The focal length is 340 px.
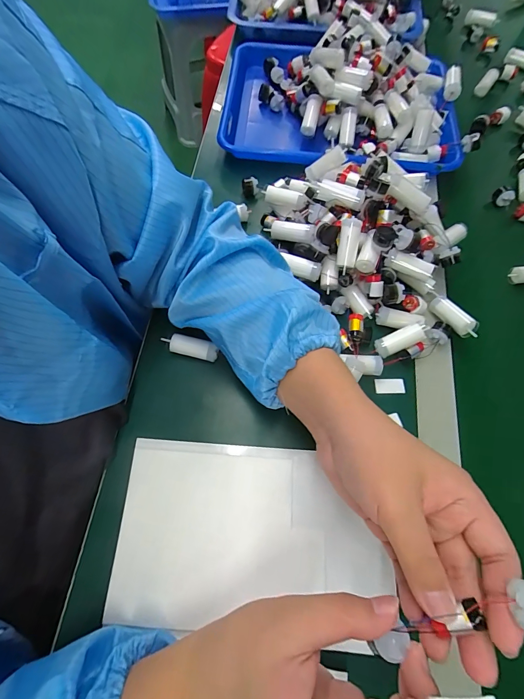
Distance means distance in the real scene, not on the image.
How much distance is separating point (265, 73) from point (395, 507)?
25.71 inches

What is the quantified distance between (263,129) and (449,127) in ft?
0.883

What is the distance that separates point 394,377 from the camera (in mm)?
361

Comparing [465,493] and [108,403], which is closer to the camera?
[465,493]

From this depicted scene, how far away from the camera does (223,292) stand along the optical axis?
11.49 inches

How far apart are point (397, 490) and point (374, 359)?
171 mm

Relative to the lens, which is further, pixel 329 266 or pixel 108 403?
pixel 329 266

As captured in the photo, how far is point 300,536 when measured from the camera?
0.302m

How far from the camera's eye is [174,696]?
197 millimetres

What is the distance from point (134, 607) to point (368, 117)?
626 millimetres

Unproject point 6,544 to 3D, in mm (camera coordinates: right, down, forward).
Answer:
(-179, 137, 239)

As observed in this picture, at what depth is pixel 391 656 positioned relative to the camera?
7.51 inches

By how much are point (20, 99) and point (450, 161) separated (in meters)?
0.490

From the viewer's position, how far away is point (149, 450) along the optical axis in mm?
323

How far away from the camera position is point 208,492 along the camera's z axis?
12.33 inches

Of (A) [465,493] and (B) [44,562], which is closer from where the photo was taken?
(A) [465,493]

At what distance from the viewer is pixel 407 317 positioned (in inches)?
14.70

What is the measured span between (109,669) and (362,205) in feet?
1.441

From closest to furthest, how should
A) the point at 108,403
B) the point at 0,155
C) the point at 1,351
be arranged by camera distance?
the point at 0,155 → the point at 1,351 → the point at 108,403

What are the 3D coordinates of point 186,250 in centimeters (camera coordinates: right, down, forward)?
(-6.5, -8.5, 29.3)

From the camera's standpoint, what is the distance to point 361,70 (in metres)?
0.460

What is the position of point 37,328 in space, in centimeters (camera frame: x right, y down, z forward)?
(-13.1, -1.2, 19.9)

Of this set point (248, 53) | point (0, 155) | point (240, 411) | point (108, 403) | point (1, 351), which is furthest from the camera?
point (248, 53)
